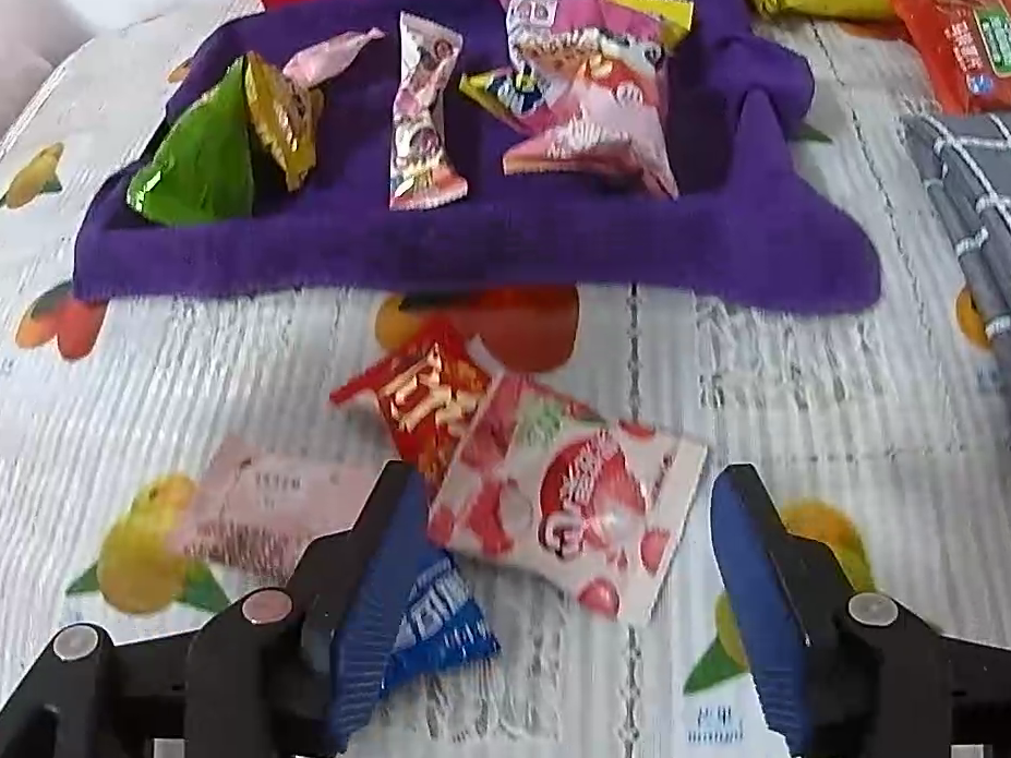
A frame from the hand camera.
**Question:** If the items were listed from top to bottom as they appear in the image, would the lychee jelly packet at x=577, y=497 come after the blue packet at x=444, y=630?
**Answer:** No

**Question:** If a waterline drawn on the image rose steadily from its bottom edge, which of the lychee jelly packet at x=577, y=497 or the blue packet at x=444, y=630 would it reach last?
**Answer:** The lychee jelly packet

